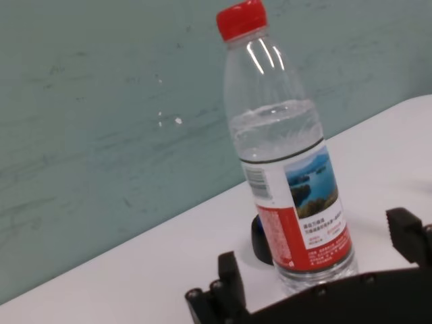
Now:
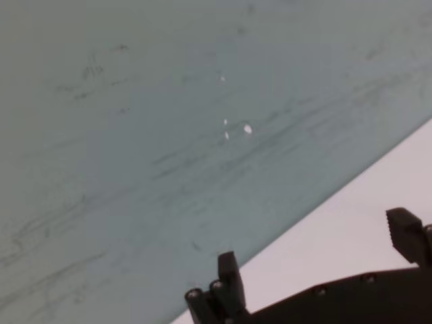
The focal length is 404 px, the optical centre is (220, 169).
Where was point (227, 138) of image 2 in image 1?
[161, 126]
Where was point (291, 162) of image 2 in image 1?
[214, 149]
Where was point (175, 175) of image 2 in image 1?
[115, 149]
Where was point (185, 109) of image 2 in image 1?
[127, 102]
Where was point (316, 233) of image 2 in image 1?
[221, 204]
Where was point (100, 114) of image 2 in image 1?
[60, 100]
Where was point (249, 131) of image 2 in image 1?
[180, 123]
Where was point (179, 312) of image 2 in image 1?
[110, 248]
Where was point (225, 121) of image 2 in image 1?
[160, 113]
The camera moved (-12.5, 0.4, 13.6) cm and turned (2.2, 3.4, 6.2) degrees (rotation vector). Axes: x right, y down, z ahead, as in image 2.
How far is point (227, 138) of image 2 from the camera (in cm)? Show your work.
Same point in image 1: (161, 126)
Lens distortion: small
With the camera's turn undone = (161, 126) rotated by (-2.2, -3.4, -6.2) degrees = (133, 149)
Disparity in x = 133 - 227 = -94 px
Pixels from centre = 133 - 220 = -87 px
Depth = (focal length * move right - pixels from centre * move ahead) / disparity = (404 * (-12.5) - (-87) * 13.6) / (-94) = (-5050 - (-1183.2)) / (-94) = -3866.8 / (-94) = 41.1 cm
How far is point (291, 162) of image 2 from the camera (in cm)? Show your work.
Same point in image 1: (214, 149)
Lens distortion: small
With the camera's turn undone = (214, 149) rotated by (-2.2, -3.4, -6.2) degrees = (189, 167)
Disparity in x = 189 - 291 = -102 px
Pixels from centre = 189 - 220 = -31 px
Depth = (focal length * move right - pixels from centre * move ahead) / disparity = (404 * (-12.5) - (-31) * 13.6) / (-102) = (-5050 - (-421.6)) / (-102) = -4628.4 / (-102) = 45.4 cm
